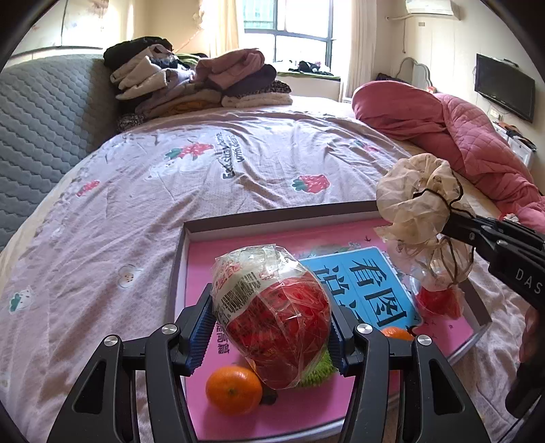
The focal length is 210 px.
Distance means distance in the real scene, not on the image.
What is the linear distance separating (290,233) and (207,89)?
3.512 feet

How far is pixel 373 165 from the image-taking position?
417mm

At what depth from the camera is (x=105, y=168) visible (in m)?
0.406

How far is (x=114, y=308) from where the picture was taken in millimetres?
165

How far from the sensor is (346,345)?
0.070 metres

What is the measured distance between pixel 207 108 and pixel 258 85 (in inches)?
11.42

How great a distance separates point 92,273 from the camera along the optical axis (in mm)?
191

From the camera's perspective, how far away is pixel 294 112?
2.294ft

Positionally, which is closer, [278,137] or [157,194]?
[157,194]

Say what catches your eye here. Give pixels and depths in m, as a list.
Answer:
- bed (170,191): 0.322 m
- pink tray (190,273): 0.210 m
- plastic-wrapped red snack bag (272,313): 0.076 m
- blue card (368,289): 0.194 m

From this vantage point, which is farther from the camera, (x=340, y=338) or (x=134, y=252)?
(x=134, y=252)

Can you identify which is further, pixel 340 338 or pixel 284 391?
pixel 284 391

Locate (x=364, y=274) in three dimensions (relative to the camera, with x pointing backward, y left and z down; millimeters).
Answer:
(-208, -103, 44)

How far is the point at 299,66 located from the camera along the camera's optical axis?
219.7cm

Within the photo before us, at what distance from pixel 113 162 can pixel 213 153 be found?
294 mm

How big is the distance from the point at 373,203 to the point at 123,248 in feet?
1.128

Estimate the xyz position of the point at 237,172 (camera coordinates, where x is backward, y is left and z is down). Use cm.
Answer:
(-36.1, 5.7, -10.8)

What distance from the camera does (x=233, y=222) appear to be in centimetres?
24.5
